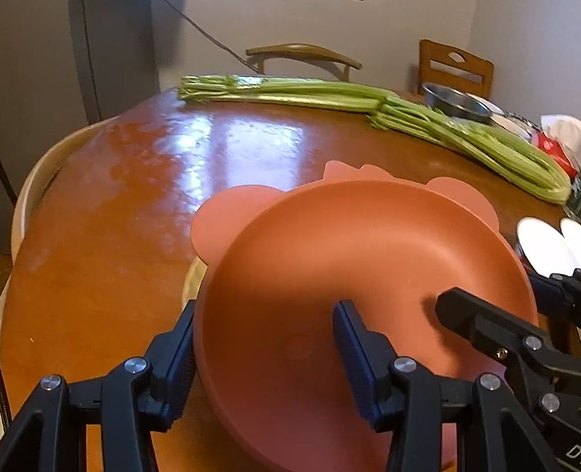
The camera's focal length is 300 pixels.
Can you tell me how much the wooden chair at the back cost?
No, I can't tell what the chair cost from a photo.
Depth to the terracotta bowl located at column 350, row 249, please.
It's about 14.5 cm away.
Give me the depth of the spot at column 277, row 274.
The depth is 13.1 cm.
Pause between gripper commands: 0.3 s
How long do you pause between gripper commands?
I pause for 0.3 s between gripper commands.
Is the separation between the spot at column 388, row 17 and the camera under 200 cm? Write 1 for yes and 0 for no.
1
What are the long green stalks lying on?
The long green stalks are lying on the brown table.
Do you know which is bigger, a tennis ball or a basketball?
A basketball is bigger than a tennis ball.
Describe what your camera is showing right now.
A large, shiny orange bowl-like object with rounded bumps on its rim sits close to black gripper parts on a glossy brown table, with long green stalks and wooden chairs farther back.
